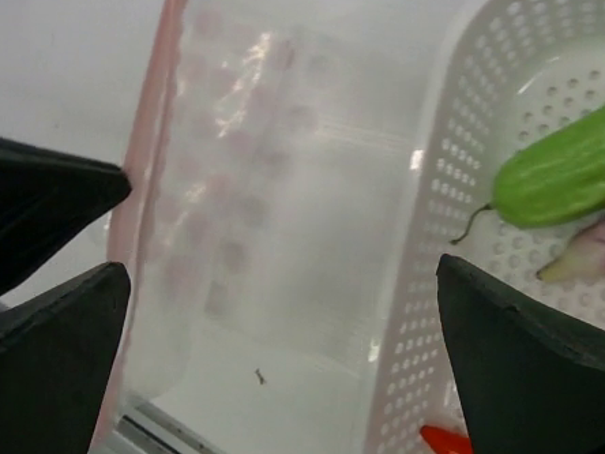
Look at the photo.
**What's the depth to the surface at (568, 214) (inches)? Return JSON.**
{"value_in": 11.2}

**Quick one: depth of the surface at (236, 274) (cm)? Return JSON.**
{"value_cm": 43.9}

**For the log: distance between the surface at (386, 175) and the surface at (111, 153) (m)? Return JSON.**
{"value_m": 0.284}

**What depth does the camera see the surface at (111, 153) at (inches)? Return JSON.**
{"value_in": 20.4}

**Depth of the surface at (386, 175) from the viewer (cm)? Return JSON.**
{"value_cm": 37.8}

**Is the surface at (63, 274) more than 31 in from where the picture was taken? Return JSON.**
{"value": false}

